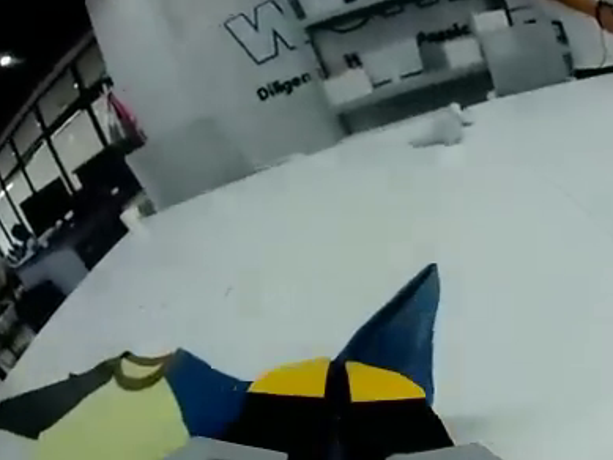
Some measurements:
Q: Which one is farther, camera-wise: the spot at pixel [512, 301] or the spot at pixel [490, 21]?
A: Of the spot at pixel [512, 301] and the spot at pixel [490, 21], the one sitting further away is the spot at pixel [490, 21].
Q: What depth does the camera see the spot at pixel [303, 142] at?
A: The z-distance from the camera to the spot at pixel [303, 142] is 2.60 metres.
Q: Where along the depth axis is the spot at pixel [133, 197], counting from the camera?
A: The camera's distance to the spot at pixel [133, 197] comes out to 2.45 metres.
Q: Report the depth value at the spot at pixel [136, 2].
A: Judging by eye, the spot at pixel [136, 2] is 1.94 metres from the camera.
